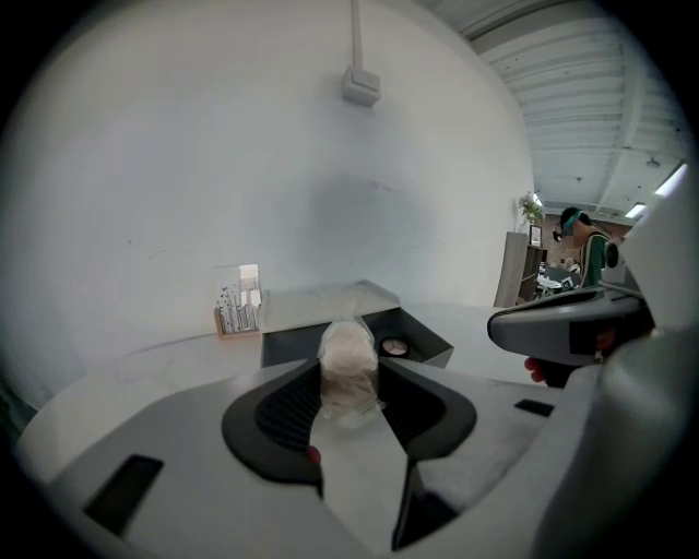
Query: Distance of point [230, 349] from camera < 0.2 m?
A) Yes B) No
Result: B
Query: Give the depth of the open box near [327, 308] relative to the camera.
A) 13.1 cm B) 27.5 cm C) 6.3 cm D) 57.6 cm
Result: B
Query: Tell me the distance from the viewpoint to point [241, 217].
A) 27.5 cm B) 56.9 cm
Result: A
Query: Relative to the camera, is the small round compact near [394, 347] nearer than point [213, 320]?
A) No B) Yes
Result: B
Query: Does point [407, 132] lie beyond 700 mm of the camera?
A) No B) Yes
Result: A
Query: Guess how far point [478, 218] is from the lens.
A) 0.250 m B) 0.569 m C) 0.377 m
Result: B
